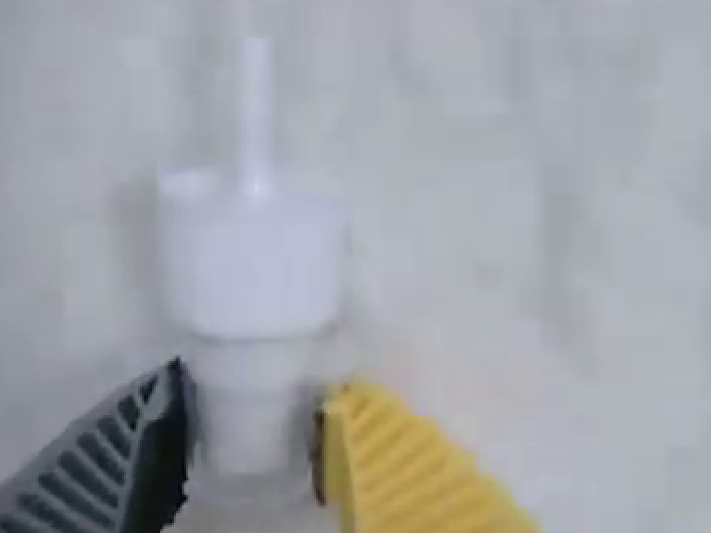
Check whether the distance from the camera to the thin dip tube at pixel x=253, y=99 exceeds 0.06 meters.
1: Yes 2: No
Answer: 1
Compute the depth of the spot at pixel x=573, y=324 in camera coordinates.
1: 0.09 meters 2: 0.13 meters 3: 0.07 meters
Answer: 2
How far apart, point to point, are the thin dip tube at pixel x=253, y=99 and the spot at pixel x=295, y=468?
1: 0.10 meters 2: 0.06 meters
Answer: 2
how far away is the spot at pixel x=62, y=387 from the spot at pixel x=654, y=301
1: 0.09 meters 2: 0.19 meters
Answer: 1
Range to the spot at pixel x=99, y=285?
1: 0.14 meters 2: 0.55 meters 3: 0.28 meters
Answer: 1
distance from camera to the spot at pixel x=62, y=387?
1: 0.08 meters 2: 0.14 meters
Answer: 2
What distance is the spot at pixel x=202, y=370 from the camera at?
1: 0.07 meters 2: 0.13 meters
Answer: 2
